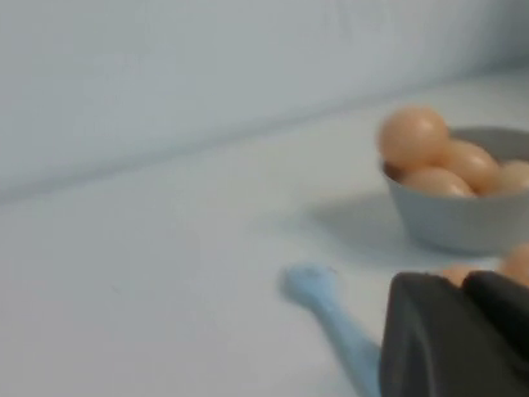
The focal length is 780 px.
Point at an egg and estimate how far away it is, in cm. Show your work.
Pixel: (414, 138)
Edge pixels: (403, 108), (422, 166)
Span in pixels = sqrt((422 - 403)^2 + (166 - 108)^2) = 61 px
Actual span ≈ 4.4 cm
Depth = focal length * actual span / span in pixels = 780 * 4.4 / 61 = 56.3 cm
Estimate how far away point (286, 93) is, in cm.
79.9
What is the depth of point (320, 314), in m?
0.482
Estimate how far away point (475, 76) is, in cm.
85.3
